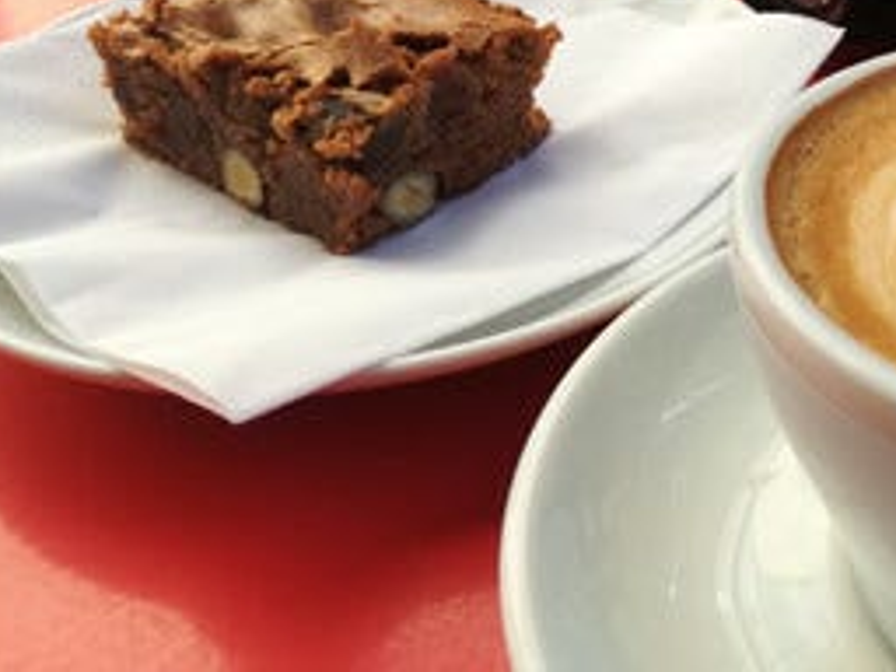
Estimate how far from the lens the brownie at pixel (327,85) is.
approximately 41.8 centimeters
